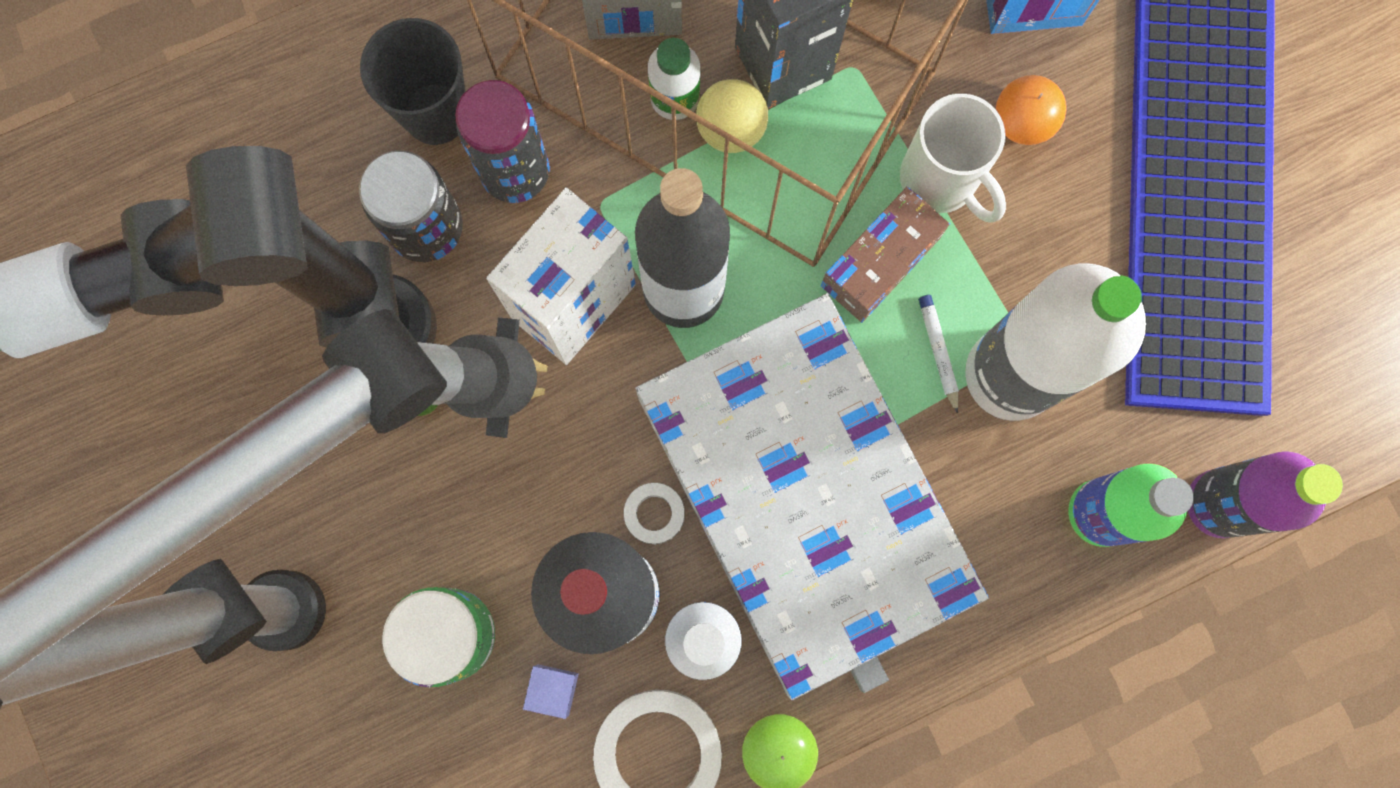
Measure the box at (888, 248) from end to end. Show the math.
Physical size ≈ 11.8 cm
Opposite edges: (839, 302), (929, 205)
Size in the image = √((929 − 839)² + (302 − 205)²) = 132 px
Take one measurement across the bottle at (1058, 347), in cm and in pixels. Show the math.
Physical size ≈ 8.4 cm
Opposite edges: (1029, 293), (1081, 389)
Size in the image = √((1081 − 1029)² + (389 − 293)²) = 109 px
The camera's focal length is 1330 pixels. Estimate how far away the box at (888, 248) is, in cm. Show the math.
Depth = focal length × physical size ÷ size in the image = 1330 × 11.8 ÷ 132 = 118.9 cm
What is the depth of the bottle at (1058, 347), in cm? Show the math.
Depth = focal length × physical size ÷ size in the image = 1330 × 8.4 ÷ 109 = 102.5 cm
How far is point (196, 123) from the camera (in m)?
1.262
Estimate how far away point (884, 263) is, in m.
1.191
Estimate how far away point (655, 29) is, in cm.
126.3
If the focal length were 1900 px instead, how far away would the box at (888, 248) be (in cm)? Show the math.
Depth = focal length × physical size ÷ size in the image = 1900 × 11.8 ÷ 132 = 169.8 cm
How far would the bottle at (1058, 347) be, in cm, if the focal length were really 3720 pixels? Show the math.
Depth = focal length × physical size ÷ size in the image = 3720 × 8.4 ÷ 109 = 286.7 cm
